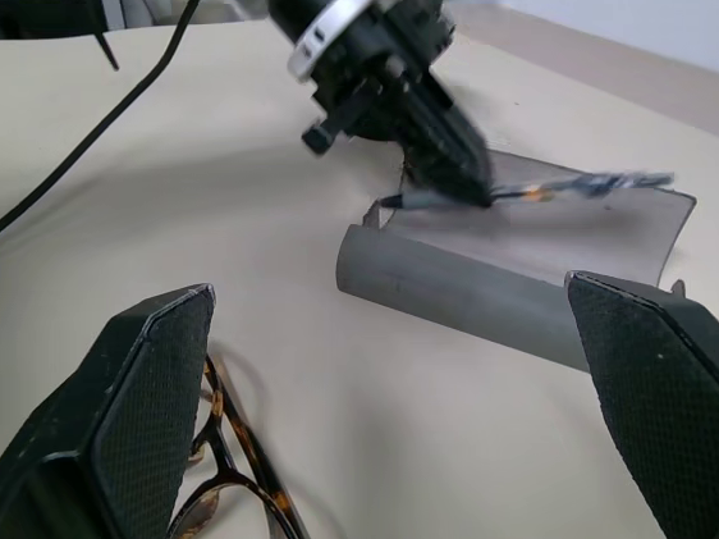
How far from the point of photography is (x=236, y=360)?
0.742 ft

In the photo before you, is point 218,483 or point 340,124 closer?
point 218,483

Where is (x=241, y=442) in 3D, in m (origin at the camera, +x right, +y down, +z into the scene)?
(-0.045, 0.066, 0.190)

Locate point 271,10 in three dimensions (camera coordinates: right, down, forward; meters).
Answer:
(-0.040, -0.118, 0.229)

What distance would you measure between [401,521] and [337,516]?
0.022 m

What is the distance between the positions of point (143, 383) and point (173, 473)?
0.019m

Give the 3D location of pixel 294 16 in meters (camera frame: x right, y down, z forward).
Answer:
(-0.029, -0.112, 0.221)

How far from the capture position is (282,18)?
0.227 m

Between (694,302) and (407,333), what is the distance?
0.170m

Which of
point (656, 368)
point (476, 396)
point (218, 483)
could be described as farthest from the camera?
point (476, 396)

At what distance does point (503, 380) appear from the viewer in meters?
0.222

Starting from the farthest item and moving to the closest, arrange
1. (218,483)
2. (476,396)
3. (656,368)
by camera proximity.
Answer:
1. (476,396)
2. (218,483)
3. (656,368)

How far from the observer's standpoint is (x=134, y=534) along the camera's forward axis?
0.064 metres

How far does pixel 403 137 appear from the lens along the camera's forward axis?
9.77 inches

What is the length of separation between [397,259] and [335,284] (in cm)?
4.0

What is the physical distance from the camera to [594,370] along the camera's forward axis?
9.5 cm

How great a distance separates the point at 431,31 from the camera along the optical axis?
247 mm

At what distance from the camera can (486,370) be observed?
0.226m

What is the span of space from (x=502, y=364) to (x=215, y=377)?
0.126 metres

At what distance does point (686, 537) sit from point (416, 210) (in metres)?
0.238

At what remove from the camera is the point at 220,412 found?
0.626 ft

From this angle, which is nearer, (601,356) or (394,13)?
(601,356)

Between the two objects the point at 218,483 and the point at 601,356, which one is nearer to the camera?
the point at 601,356
